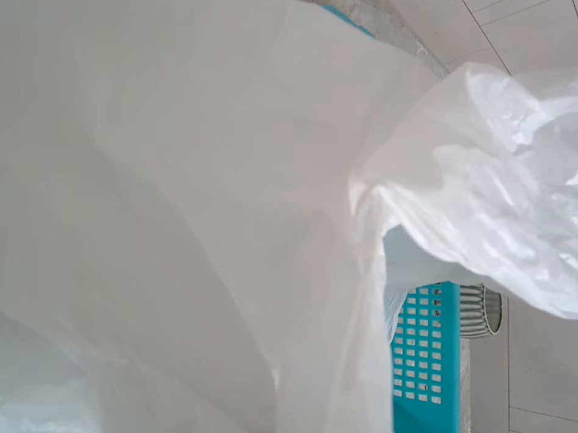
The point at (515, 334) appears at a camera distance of 30.3 in.
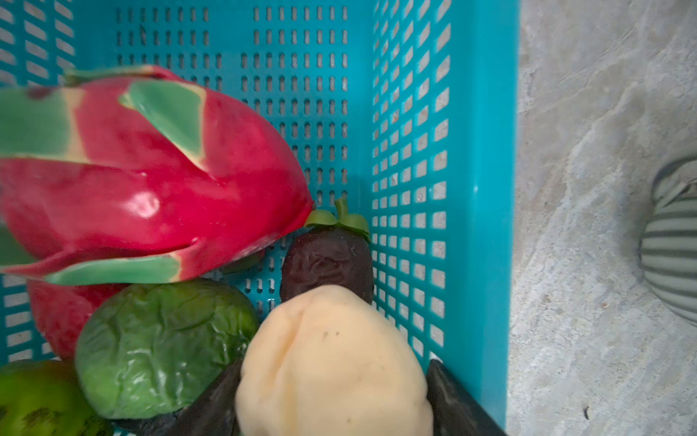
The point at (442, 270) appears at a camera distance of 3.6 in.
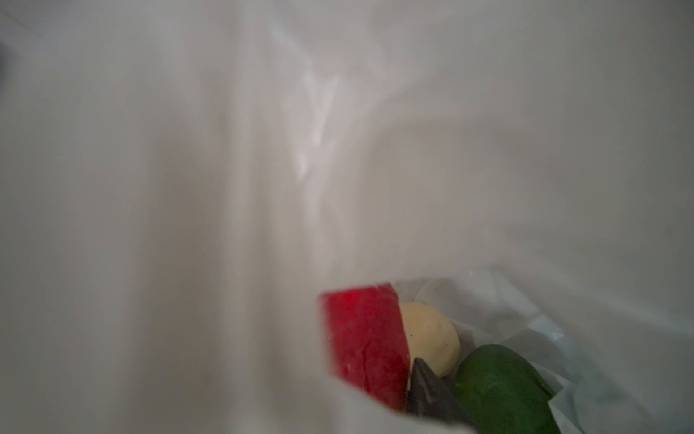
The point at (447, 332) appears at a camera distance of 8.0 in.
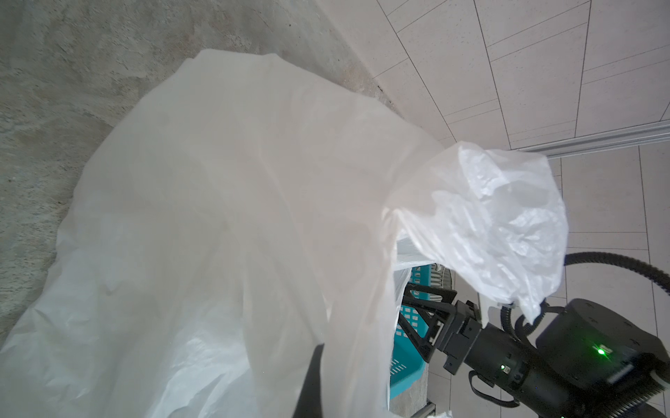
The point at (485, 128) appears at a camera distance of 25.6 in.
